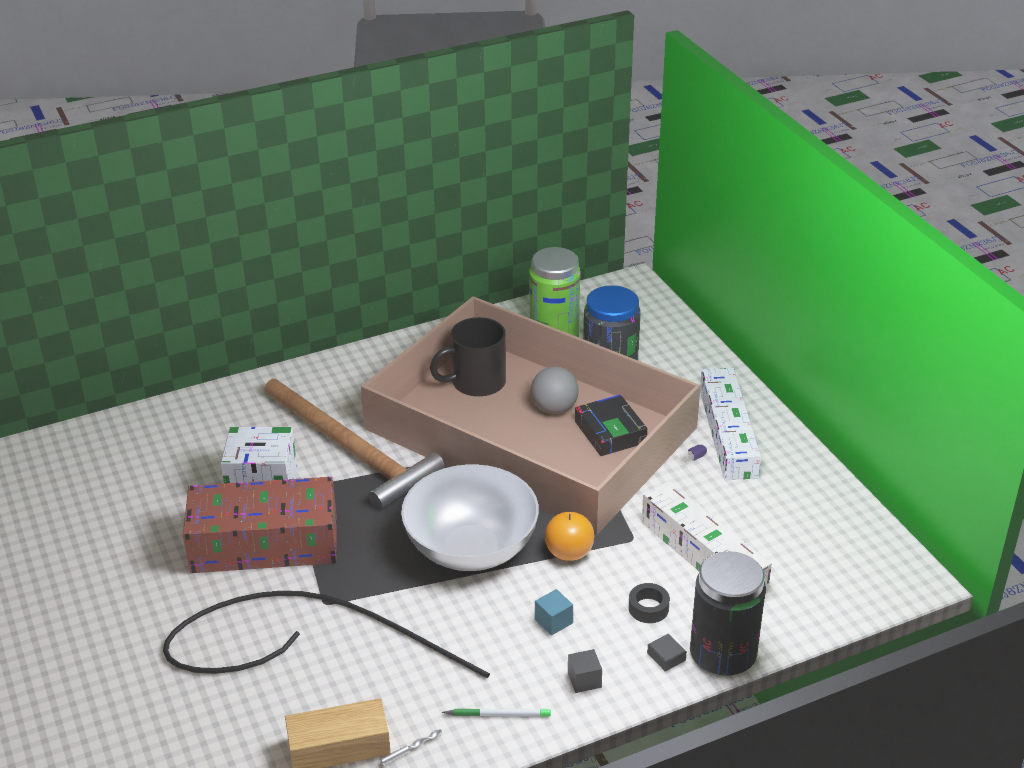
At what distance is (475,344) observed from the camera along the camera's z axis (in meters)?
2.21

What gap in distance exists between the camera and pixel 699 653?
1.76 meters

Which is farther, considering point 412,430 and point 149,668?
point 412,430

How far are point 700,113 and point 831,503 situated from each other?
0.60 metres

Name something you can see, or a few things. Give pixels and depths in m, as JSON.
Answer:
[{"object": "plug", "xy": [694, 453], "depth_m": 2.058}, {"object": "jar", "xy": [727, 613], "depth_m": 1.696}]

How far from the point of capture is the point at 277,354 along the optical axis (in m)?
2.35

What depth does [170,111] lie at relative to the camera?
205.6 cm

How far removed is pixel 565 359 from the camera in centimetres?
219.4

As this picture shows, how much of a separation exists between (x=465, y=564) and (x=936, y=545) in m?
0.60

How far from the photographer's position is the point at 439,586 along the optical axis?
1883mm

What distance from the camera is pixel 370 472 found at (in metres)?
2.05

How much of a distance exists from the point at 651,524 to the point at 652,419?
8.75 inches

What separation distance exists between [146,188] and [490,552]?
69.8 centimetres

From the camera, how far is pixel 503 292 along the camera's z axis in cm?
248.0

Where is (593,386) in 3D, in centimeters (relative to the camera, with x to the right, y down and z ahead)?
(11.6, 0.4, 218.9)

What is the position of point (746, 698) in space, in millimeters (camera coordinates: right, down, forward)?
(391, 525, 2556)

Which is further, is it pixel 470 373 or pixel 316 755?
pixel 470 373

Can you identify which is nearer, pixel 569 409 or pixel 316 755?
pixel 316 755
